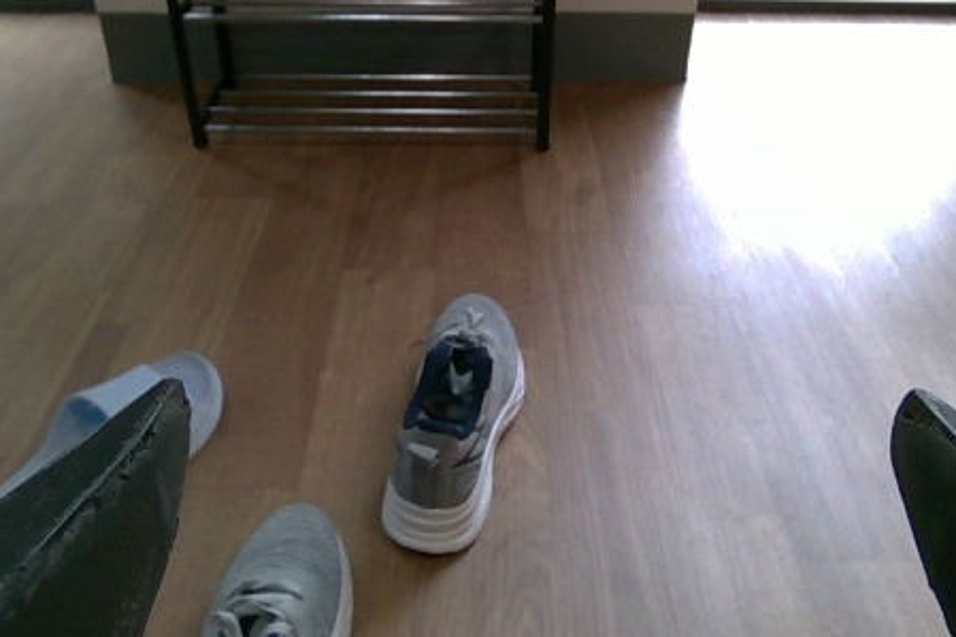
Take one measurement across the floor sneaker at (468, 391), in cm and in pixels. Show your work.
Actual size: about 21.9 cm
Opposite edges: (418, 550), (496, 305)
Size in pixels = sqrt((496 - 418)^2 + (550 - 305)^2) = 257 px
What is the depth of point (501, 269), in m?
0.963
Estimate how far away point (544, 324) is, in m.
0.879
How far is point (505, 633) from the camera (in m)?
0.615
